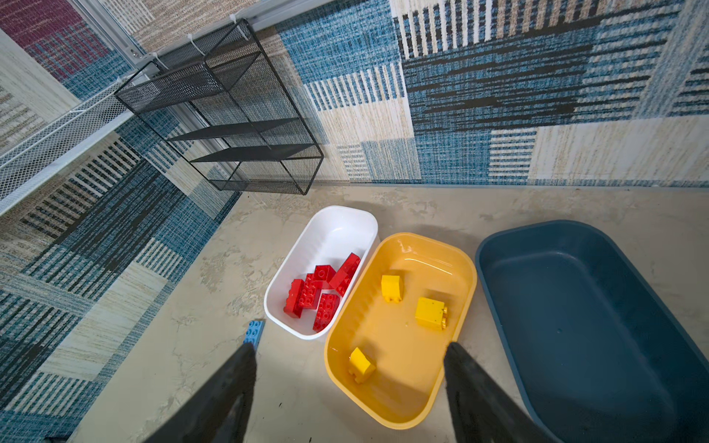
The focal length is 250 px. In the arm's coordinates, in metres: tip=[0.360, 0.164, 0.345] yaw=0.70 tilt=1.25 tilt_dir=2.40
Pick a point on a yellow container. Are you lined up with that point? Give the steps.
Yellow container: at (377, 326)
Where the gripper would land if lowered straight down: (437, 435)
Offset right in the image ≈ -0.066 m
Offset up in the image ≈ 0.136 m
Image right, in the arm's axes = (cos(yaw), sin(yaw)) = (cos(0.70), sin(0.70)) = (0.765, 0.644)
Image up, in the arm's axes = (-sin(yaw), cos(yaw)) = (-0.644, 0.765)
Move = offset right · image right + offset up · image up = -0.066 · (0.765, 0.644) + 0.136 · (-0.644, 0.765) = (-0.138, 0.062) m
New position = tip + move = (0.360, 0.164) + (-0.138, 0.062) = (0.222, 0.226) m
Distance to move = √((-0.138)² + 0.062²) = 0.151 m
Lined up (within 0.02 m)? 0.151 ≥ 0.02, so no
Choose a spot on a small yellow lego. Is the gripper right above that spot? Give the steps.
Small yellow lego: at (392, 283)
Where the gripper would land if lowered straight down: (437, 435)
Offset right in the image ≈ -0.027 m
Offset up in the image ≈ 0.187 m
Image right, in the arm's axes = (cos(yaw), sin(yaw)) = (cos(0.70), sin(0.70)) = (0.765, 0.644)
Image up, in the arm's axes = (-sin(yaw), cos(yaw)) = (-0.644, 0.765)
Move = offset right · image right + offset up · image up = -0.027 · (0.765, 0.644) + 0.187 · (-0.644, 0.765) = (-0.141, 0.126) m
New position = tip + move = (0.360, 0.164) + (-0.141, 0.126) = (0.219, 0.290) m
Distance to move = √((-0.141)² + 0.126²) = 0.189 m
Lined up (within 0.02 m)? 0.189 ≥ 0.02, so no
